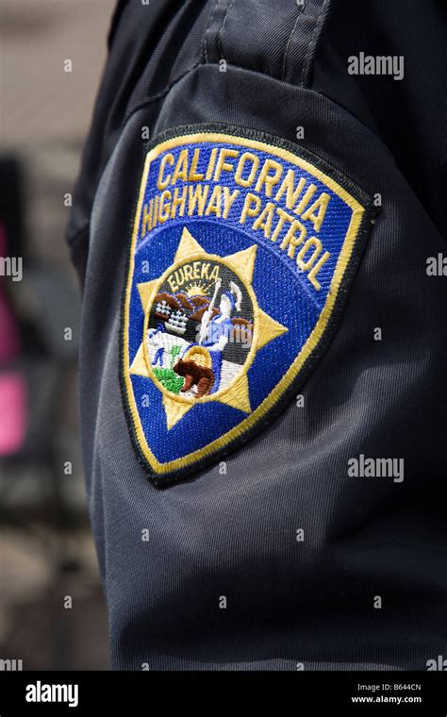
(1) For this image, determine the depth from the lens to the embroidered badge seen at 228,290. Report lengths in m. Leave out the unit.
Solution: 0.535
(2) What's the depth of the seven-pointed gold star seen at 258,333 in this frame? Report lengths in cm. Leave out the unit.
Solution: 53.0
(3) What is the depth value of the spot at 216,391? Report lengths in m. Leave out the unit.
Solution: 0.537
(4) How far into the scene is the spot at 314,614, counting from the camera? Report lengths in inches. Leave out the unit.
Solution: 20.2
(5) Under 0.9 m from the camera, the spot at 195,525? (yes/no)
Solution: yes
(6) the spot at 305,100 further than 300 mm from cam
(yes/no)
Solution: yes
